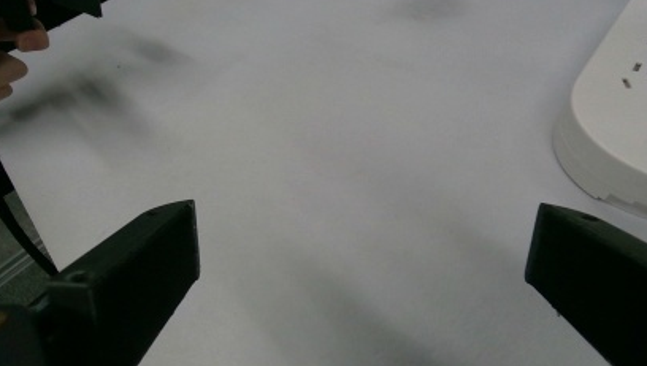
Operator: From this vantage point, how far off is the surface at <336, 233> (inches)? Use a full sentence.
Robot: In camera coordinates, the surface at <336, 233> has a depth of 7.5 inches.
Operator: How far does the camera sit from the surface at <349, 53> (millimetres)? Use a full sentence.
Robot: The depth of the surface at <349, 53> is 289 millimetres.
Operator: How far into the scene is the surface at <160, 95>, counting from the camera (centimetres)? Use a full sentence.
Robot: From the lens, the surface at <160, 95> is about 31.3 centimetres away.
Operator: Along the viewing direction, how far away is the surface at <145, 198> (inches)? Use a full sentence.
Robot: Seen from the camera, the surface at <145, 198> lies at a depth of 9.4 inches.
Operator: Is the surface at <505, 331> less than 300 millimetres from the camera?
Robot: yes
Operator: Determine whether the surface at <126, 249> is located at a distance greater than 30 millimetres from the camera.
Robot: yes
